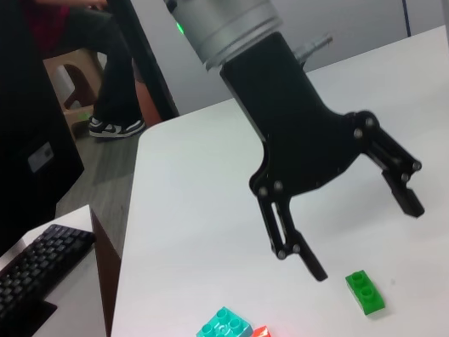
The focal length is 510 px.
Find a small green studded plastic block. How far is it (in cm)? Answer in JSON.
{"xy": [367, 290], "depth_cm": 36.8}
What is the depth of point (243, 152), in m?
0.59
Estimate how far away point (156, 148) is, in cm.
67.1
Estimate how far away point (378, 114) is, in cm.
56.5
